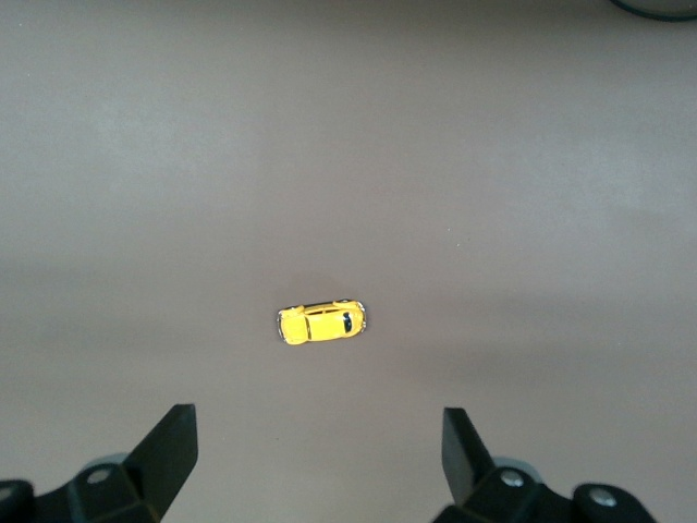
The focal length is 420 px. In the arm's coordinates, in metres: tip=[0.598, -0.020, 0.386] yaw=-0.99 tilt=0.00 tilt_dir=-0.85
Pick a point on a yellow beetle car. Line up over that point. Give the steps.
Yellow beetle car: at (332, 320)
Where the gripper would land: (338, 275)
Error right in the image ≈ -0.008 m
Error up in the image ≈ -0.052 m
Image right, in the arm's axes = (cos(yaw), sin(yaw)) = (cos(-0.99), sin(-0.99)) = (0.549, -0.836)
Image up, in the arm's axes = (-sin(yaw), cos(yaw)) = (0.836, 0.549)
Move = error right × image right + error up × image up = -0.008 × (0.549, -0.836) + (-0.052) × (0.836, 0.549) = (-0.048, -0.022) m
New position = tip + move = (0.598, -0.020) + (-0.048, -0.022) = (0.550, -0.042) m
Distance to move = √((-0.048)² + (-0.022)²) = 0.053 m
Lined up before moving (within 0.02 m)? 0.053 ≥ 0.02, so no
